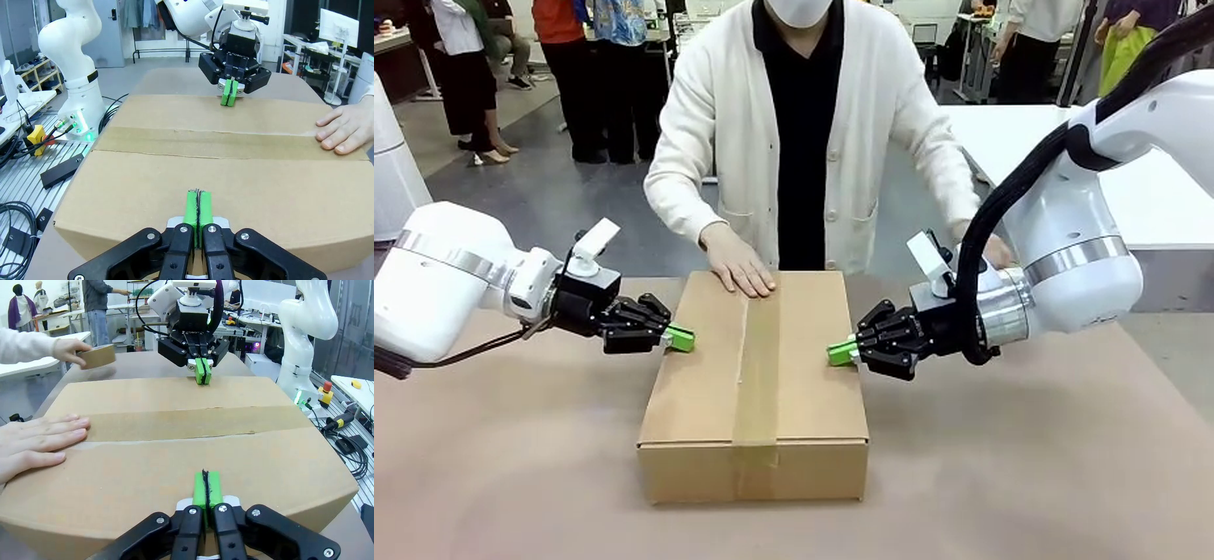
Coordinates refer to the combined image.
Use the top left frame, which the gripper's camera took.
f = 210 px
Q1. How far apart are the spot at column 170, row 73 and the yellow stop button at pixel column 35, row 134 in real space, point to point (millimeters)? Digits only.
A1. 504

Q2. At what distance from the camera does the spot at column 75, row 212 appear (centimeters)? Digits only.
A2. 15.3

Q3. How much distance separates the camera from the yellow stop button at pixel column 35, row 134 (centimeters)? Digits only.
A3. 56.7

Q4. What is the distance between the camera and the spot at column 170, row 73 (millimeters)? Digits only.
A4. 704

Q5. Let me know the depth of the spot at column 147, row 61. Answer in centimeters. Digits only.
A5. 370.4

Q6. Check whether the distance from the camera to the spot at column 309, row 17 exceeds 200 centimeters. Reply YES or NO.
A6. YES.

